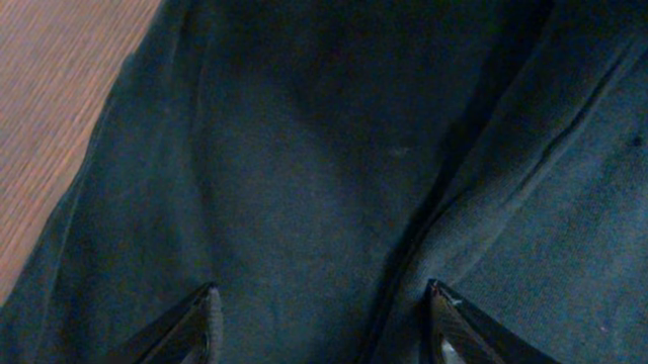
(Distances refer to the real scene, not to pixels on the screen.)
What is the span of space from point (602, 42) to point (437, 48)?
50mm

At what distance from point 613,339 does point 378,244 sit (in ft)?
0.23

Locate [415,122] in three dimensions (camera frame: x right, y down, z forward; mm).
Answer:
(31, -20, 112)

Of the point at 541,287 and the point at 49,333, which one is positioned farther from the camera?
the point at 49,333

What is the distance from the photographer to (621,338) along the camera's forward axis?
9.0 cm

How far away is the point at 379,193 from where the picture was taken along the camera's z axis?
10.9cm

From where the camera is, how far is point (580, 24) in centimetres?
10.6

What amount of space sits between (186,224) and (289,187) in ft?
0.13

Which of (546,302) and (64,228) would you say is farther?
(64,228)

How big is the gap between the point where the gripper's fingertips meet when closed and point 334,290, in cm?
1.1

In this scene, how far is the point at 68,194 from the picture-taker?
0.13 m

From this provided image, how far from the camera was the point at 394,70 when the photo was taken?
11.6 centimetres

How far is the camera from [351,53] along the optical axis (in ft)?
0.39

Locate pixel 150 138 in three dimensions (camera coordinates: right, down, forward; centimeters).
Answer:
(-6.7, -1.7, 12.6)

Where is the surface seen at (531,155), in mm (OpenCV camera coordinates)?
(64, -9, 101)

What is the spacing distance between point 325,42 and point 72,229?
4.66 inches

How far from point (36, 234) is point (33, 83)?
66mm

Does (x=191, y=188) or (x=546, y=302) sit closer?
(x=546, y=302)

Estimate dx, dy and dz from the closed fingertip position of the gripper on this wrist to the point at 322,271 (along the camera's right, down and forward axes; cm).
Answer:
(0.0, -0.5, 1.2)

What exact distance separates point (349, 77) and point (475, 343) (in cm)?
9.1

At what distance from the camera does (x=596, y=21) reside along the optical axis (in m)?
0.10

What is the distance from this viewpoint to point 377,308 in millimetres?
102

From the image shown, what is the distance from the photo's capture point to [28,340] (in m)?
0.12

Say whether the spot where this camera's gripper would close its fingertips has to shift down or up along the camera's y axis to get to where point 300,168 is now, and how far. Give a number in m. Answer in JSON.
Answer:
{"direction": "up", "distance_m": 0.039}

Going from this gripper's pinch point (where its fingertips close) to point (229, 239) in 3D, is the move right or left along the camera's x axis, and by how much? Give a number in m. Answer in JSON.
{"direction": "left", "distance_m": 0.032}
